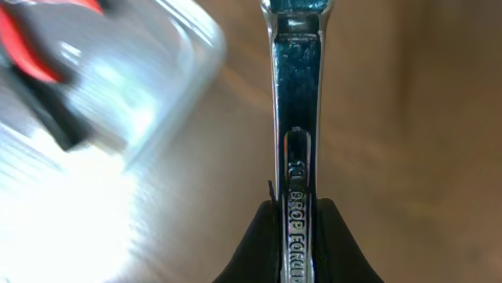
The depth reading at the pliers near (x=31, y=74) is 0.264 m.
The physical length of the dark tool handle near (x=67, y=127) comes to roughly 0.075 m.
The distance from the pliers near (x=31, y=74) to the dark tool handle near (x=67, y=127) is 0.048 m.
